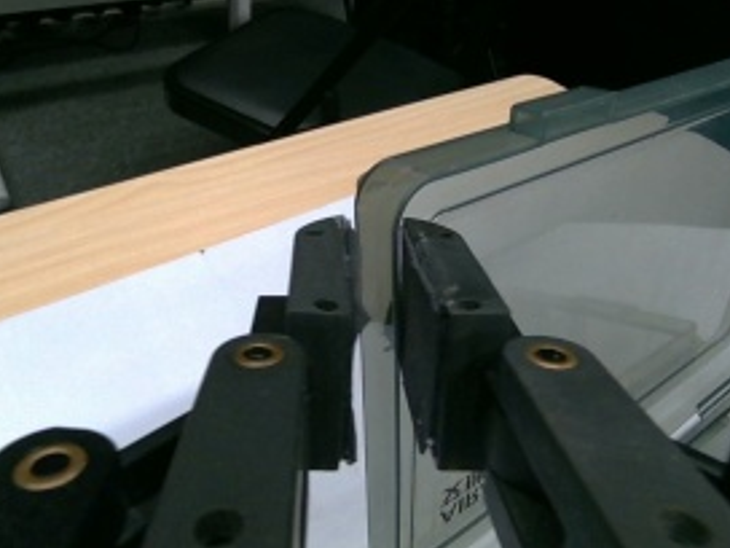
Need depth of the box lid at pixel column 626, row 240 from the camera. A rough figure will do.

The camera is 166 mm from the box lid at pixel column 626, row 240.

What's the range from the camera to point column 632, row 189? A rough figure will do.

Depth: 154 mm.

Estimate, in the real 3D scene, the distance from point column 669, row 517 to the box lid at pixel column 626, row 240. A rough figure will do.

Around 129 mm.

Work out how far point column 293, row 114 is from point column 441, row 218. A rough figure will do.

Roughly 665 mm.

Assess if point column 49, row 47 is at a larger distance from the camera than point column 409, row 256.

yep

